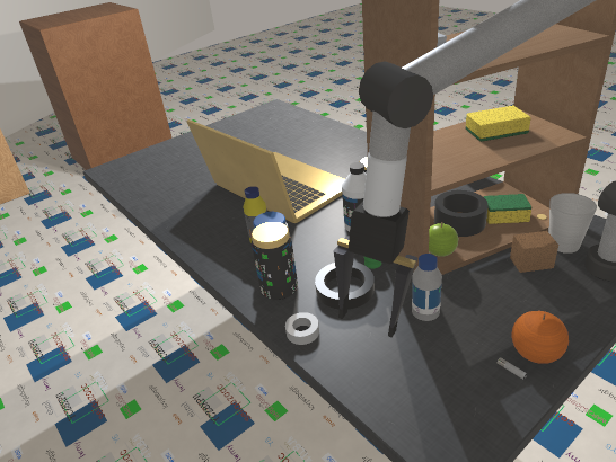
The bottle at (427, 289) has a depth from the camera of 32.9 inches.
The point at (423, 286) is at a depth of 32.9 inches.
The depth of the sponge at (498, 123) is 37.8 inches.
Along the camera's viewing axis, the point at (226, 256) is 42.8 inches out.
